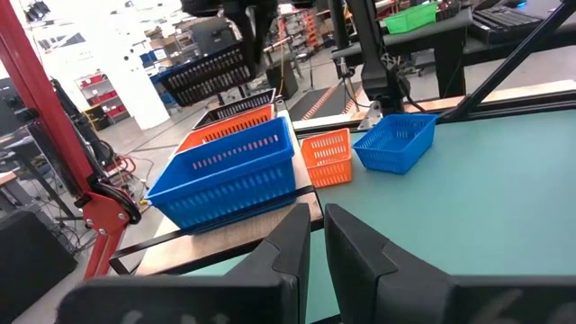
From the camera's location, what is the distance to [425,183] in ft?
1.612

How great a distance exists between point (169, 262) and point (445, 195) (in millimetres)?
398

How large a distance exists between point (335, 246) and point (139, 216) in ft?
0.750

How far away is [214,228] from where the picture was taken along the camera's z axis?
0.281 metres

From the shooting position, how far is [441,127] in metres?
0.632

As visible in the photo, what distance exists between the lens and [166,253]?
29.1 cm

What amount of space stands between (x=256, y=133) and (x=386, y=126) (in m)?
0.397

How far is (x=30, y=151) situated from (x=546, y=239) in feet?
10.722

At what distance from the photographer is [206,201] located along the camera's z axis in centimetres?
26.6

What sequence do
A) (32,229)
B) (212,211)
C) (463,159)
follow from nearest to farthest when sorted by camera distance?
(212,211), (463,159), (32,229)

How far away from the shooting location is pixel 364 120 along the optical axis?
75.2 cm

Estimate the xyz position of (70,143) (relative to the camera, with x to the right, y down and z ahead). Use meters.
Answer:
(-0.163, -0.016, 0.214)

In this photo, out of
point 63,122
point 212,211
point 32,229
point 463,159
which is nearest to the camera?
point 63,122

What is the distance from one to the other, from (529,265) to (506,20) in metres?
0.869

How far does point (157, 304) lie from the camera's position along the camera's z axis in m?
0.035

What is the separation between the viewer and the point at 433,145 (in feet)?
1.906

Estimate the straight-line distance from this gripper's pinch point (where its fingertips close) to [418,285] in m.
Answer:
0.067

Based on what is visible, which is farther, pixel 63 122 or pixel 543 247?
pixel 543 247

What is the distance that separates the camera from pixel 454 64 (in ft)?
3.087

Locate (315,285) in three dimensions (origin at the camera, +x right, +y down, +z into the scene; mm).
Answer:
(33, 161, 388)

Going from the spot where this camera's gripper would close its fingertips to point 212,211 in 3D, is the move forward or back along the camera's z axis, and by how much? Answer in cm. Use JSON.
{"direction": "forward", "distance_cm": 16.1}

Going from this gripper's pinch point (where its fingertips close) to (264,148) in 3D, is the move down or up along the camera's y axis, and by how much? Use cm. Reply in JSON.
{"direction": "up", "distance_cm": 3.9}

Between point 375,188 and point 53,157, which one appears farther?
point 375,188

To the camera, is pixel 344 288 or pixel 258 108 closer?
pixel 344 288

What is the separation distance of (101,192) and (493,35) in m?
1.015

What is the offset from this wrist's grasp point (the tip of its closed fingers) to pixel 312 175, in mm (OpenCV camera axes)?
(34, 3, 477)

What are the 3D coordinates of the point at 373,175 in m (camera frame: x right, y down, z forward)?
(0.161, 0.020, 0.564)
